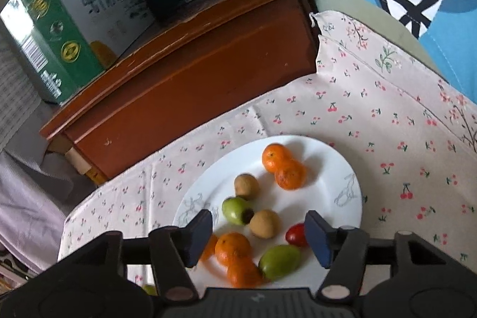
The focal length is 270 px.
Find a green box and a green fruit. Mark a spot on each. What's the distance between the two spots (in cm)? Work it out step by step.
Green box: at (58, 35), depth ≈ 26.2 cm
Green fruit: at (280, 261), depth ≈ 19.7 cm
Difference across the image ≈ 38.5 cm
Depth difference = 26.2 − 19.7 = 6.5 cm
Total distance = √(difference across the image² + depth difference²) = √(38.5² + 6.5²) = 39.0 cm
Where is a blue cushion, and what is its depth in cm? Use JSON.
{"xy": [456, 3], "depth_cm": 11.2}
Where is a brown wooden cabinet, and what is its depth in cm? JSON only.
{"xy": [189, 81], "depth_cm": 37.2}
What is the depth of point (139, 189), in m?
0.391
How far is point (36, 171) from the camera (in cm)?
46.8
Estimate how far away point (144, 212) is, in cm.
34.9
